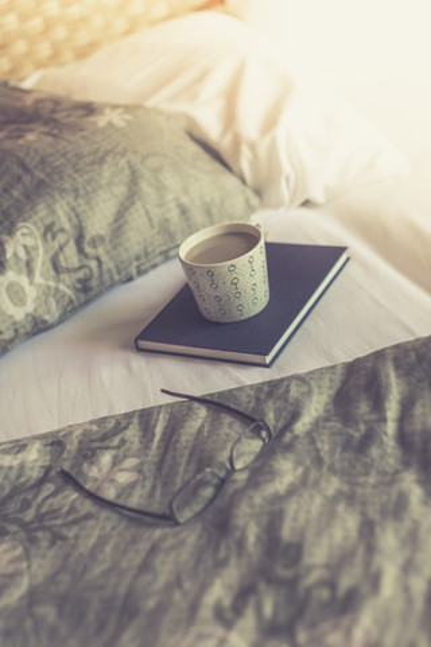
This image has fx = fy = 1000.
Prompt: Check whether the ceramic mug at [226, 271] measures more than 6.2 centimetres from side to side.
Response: Yep

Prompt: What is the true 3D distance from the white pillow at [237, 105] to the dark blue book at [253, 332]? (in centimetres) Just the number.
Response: 42.1

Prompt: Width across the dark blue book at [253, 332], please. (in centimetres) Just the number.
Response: 12.2

